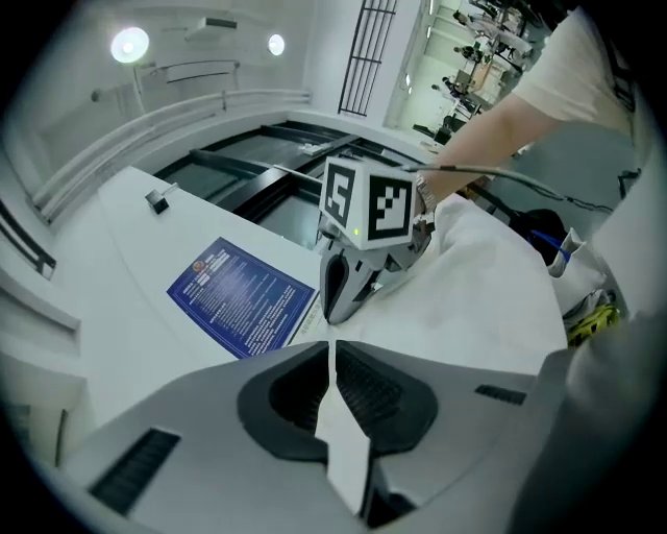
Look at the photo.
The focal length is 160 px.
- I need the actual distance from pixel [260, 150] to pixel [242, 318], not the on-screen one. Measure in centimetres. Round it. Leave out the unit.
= 293
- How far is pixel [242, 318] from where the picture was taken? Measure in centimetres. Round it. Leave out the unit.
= 42
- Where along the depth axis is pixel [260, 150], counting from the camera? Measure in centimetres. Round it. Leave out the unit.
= 221
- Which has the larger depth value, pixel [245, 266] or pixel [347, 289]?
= pixel [245, 266]
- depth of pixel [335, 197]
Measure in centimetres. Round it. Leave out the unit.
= 15
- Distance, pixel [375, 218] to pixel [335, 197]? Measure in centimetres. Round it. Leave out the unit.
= 5
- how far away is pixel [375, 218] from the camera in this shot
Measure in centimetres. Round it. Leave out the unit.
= 12
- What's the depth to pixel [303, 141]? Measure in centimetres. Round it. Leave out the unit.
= 270
